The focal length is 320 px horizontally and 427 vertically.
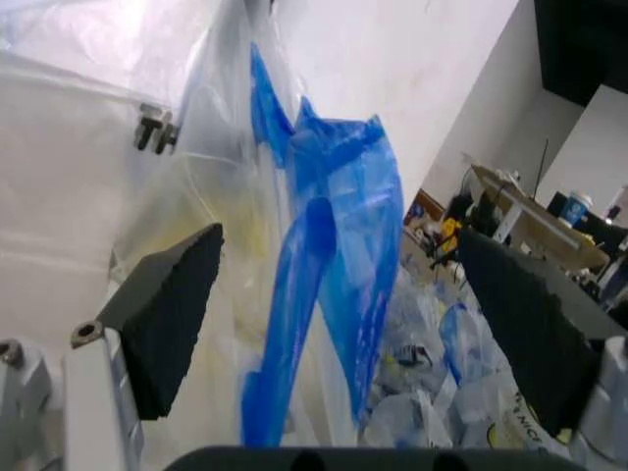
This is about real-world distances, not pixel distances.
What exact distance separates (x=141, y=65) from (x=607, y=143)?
230.51 inches

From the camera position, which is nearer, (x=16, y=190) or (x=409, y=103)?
(x=16, y=190)

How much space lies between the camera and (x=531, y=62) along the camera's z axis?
16.314 feet

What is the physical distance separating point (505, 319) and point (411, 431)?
2.286ft

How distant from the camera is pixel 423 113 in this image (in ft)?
1.789

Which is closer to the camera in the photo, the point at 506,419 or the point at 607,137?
the point at 506,419

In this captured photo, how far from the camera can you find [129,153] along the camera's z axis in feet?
0.701

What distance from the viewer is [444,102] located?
0.574 meters

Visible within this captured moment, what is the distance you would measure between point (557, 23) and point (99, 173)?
586.4cm

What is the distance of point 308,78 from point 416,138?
0.281 m

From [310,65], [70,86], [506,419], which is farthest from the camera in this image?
[506,419]

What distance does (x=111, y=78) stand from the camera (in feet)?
0.674

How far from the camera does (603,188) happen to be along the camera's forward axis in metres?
4.190

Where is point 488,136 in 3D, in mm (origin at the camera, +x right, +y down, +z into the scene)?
(2641, -1146, 4816)

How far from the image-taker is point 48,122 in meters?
0.201

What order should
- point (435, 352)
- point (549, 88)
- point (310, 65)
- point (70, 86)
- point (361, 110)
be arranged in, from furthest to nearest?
1. point (549, 88)
2. point (435, 352)
3. point (361, 110)
4. point (310, 65)
5. point (70, 86)

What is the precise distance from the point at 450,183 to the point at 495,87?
114.0cm

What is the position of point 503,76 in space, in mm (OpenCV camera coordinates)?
(2722, -1740, 4546)

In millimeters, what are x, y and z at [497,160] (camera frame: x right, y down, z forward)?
(3017, -955, 5237)

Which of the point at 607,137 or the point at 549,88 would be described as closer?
the point at 607,137

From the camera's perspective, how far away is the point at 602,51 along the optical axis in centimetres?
421.1

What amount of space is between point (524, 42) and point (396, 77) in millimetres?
5518

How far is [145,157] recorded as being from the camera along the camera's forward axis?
21.6 cm
